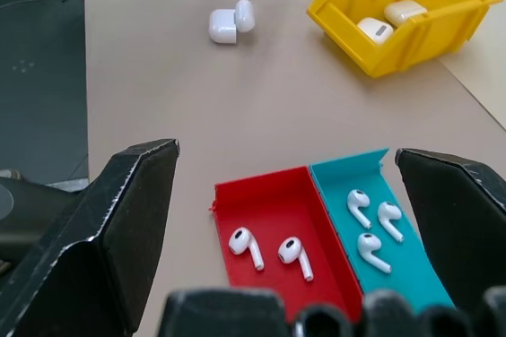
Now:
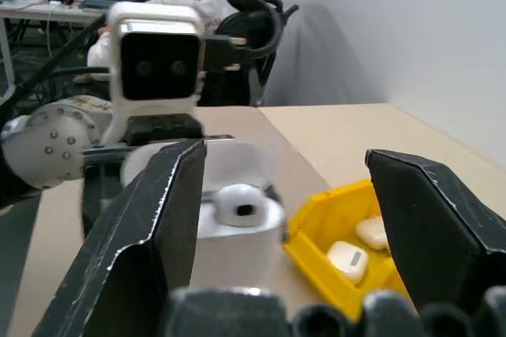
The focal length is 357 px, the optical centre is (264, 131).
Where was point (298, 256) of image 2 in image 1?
[326, 25]
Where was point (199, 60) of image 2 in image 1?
out of view
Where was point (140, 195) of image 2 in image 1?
on the gripper
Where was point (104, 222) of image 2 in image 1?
on the gripper
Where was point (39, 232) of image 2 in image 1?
[88, 14]
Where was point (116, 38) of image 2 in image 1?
out of view
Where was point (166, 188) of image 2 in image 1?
on the gripper
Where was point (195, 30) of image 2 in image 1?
out of view
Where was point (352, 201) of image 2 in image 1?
out of view
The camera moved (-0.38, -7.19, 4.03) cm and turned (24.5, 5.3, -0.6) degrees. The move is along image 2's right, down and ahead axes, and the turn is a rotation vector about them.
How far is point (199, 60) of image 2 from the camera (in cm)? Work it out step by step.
In image 1: out of view, so can't triangulate
Estimated depth ≈ 19.1 cm
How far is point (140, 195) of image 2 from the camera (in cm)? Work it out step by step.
In image 1: it moves with the camera, so can't triangulate
Estimated depth ≈ 6.7 cm
